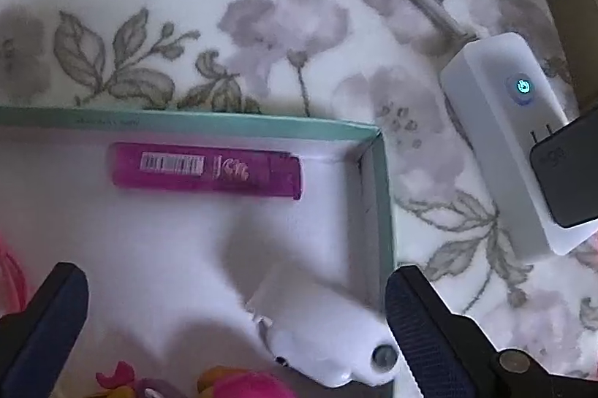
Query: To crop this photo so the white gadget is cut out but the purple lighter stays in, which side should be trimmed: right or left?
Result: right
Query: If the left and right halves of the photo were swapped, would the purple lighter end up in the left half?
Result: no
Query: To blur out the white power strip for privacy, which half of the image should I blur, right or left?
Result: right
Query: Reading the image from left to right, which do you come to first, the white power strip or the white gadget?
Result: the white gadget
